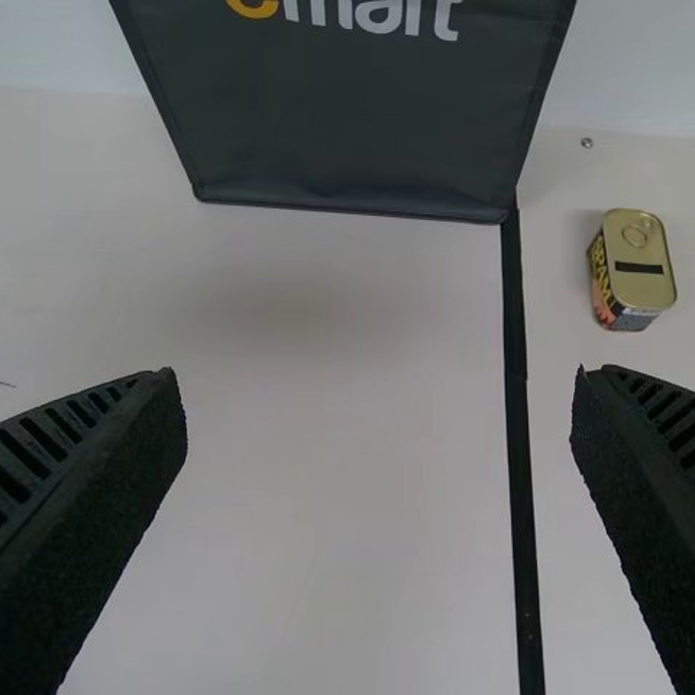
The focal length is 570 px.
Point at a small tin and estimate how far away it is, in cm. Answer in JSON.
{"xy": [629, 252], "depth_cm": 48.1}
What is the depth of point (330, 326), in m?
0.481
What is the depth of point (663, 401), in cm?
9.9
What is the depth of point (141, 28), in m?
0.370
